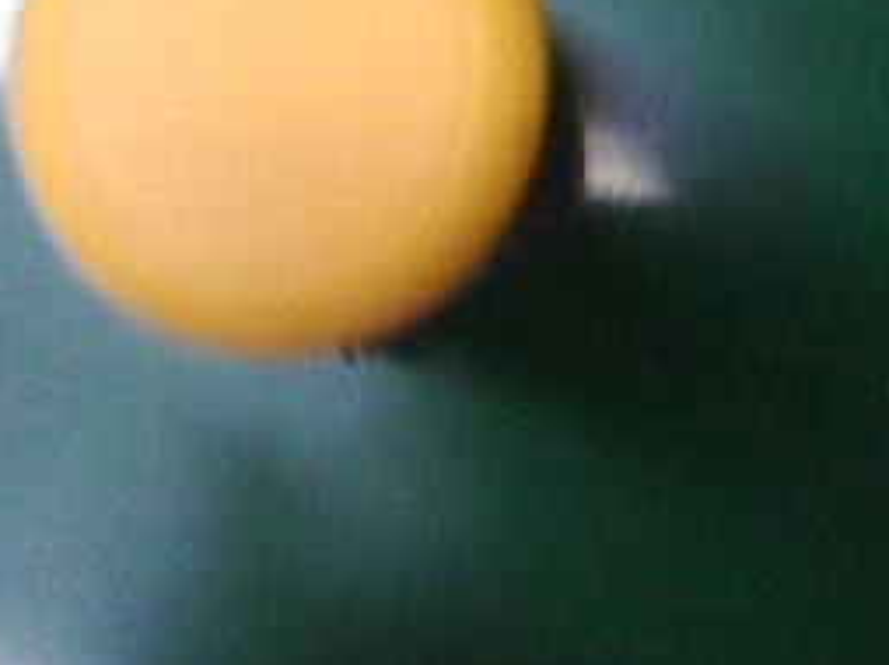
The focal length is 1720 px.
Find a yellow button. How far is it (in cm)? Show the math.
Location: (285, 78)
Opposite edges: (12, 71), (547, 71)
Size in pixels = 547 - 12 = 535 px
Actual size ≈ 3.7 cm
Distance = focal length * actual size / size in pixels = 1720 * 3.7 / 535 = 11.9 cm
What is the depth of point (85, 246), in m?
0.117
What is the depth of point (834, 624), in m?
0.185
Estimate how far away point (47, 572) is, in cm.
18.9
